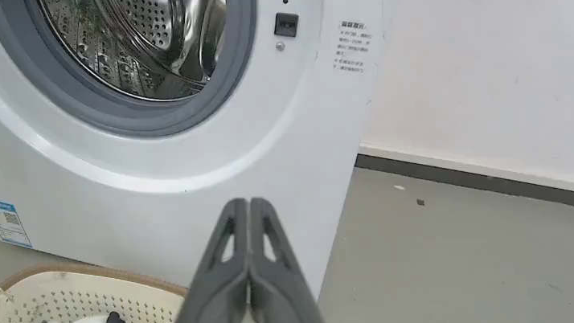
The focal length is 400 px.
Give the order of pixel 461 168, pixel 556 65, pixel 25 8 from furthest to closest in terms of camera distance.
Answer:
pixel 461 168 > pixel 556 65 > pixel 25 8

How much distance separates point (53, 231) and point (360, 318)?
561 mm

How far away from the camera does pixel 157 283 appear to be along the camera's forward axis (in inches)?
20.56

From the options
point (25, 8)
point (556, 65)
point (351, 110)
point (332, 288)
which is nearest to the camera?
point (351, 110)

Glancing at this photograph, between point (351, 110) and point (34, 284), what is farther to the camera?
point (34, 284)

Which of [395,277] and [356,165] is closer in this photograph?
[395,277]

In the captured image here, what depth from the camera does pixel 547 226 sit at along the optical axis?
38.24 inches

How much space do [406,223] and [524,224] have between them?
11.27 inches

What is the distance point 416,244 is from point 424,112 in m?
0.310

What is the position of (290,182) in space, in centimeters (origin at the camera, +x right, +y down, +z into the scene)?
(0.4, 2.7, 49.6)

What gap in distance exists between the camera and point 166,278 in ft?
2.137

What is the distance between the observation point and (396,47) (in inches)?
35.24

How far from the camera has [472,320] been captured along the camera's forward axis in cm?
72.1

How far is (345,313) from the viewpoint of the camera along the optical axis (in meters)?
0.699

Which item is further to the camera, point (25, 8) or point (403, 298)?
point (403, 298)

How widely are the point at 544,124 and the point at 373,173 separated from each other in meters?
0.389

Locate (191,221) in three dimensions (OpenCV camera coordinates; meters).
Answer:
(-0.139, 0.088, 0.564)

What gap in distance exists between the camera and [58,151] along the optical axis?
55.0 centimetres

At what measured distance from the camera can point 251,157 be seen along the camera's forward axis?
0.495 m

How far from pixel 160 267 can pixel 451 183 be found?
76.4 cm

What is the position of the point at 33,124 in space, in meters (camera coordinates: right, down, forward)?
(-0.368, -0.056, 0.537)

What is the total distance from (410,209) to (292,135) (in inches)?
23.57

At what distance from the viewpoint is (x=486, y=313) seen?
2.420 feet
